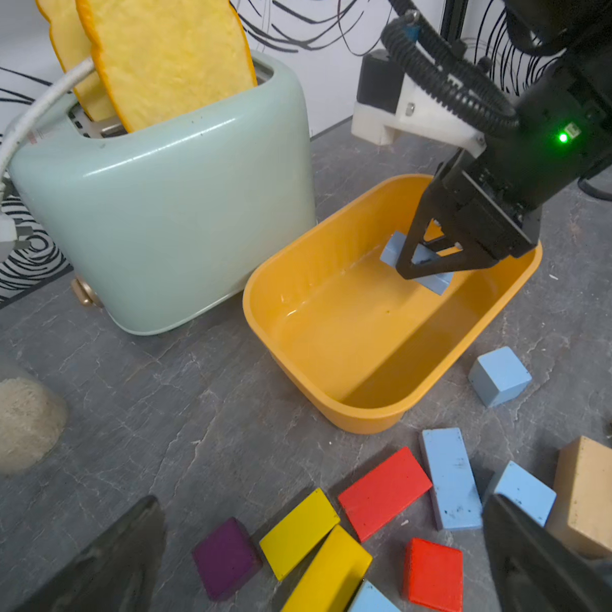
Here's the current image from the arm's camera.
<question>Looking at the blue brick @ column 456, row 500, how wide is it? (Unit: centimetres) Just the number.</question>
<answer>2.8</answer>
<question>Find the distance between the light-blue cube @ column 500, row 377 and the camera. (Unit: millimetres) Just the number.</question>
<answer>261</answer>
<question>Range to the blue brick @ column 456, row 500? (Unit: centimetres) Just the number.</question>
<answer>22.7</answer>
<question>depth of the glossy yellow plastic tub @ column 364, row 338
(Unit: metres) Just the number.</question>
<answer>0.317</answer>
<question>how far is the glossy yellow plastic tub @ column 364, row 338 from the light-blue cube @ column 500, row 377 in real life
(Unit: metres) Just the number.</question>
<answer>0.114</answer>
